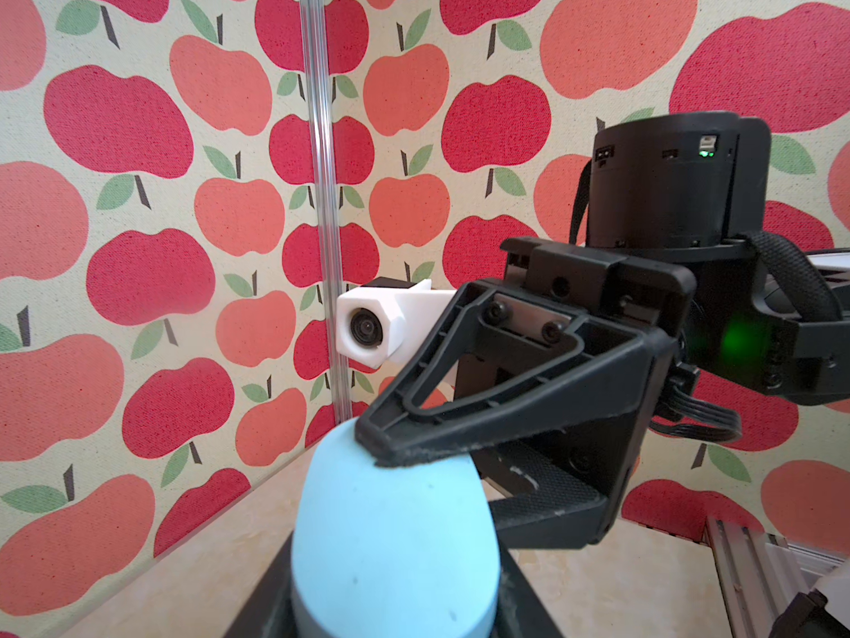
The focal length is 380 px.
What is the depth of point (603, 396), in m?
0.103
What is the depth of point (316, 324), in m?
0.889
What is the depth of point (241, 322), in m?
0.723
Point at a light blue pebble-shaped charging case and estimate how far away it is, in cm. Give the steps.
Pixel: (360, 508)
Opposite edges: (292, 545), (497, 545)
Span in pixels = 497 - 292 = 205 px
Real span ≈ 3.9 cm
Depth = focal length · real span / span in pixels = 380 · 3.9 / 205 = 7.2 cm
